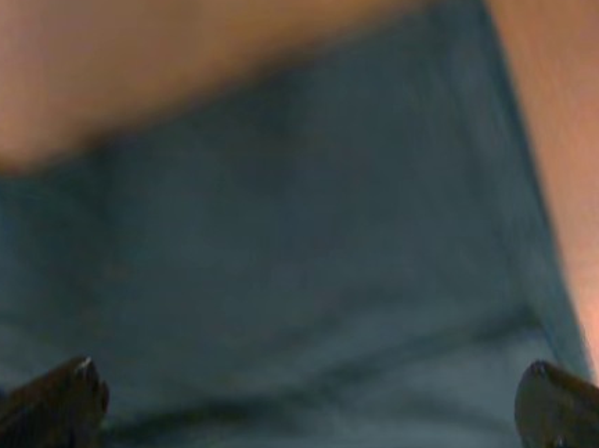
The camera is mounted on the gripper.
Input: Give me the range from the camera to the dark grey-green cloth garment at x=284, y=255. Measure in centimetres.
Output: 31.5 cm
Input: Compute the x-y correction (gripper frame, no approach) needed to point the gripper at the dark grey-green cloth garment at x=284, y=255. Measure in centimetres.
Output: left by 2.0 cm, then down by 8.3 cm
